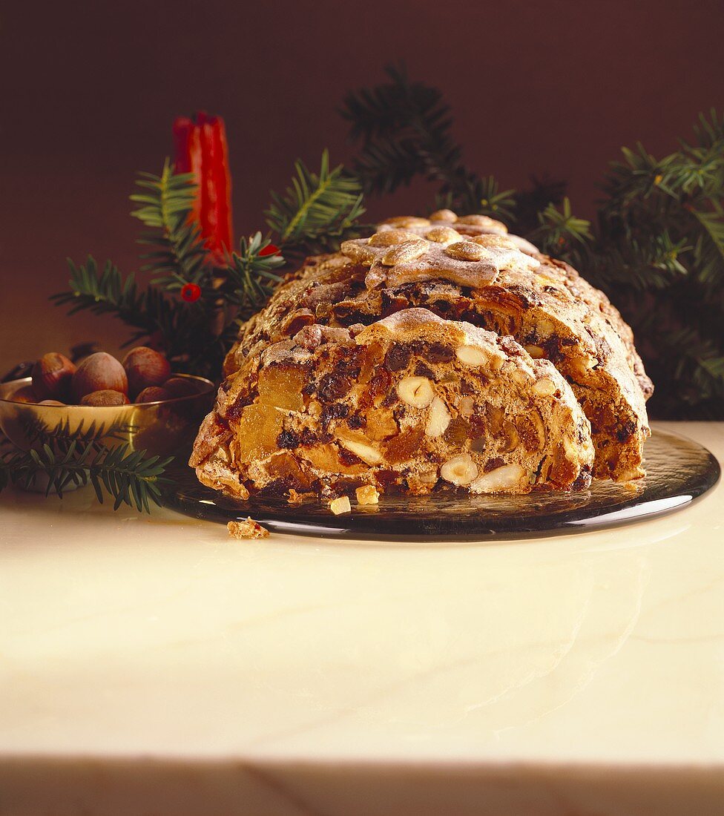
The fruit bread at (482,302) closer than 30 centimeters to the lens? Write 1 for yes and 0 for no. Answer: 0
